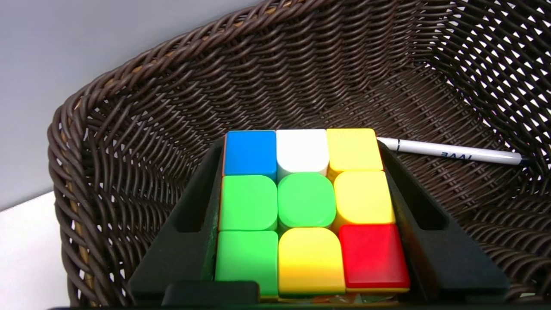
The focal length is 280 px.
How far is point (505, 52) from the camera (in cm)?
18.9
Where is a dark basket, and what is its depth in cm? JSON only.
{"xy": [425, 70], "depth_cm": 24.0}
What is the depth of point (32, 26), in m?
0.130
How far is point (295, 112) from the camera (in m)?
0.231
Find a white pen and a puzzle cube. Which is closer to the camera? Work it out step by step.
White pen: pixel (446, 151), depth: about 20.6 cm
Puzzle cube: pixel (304, 188), depth: about 8.6 cm
Comparison: 8.6 < 20.6
Closer: puzzle cube
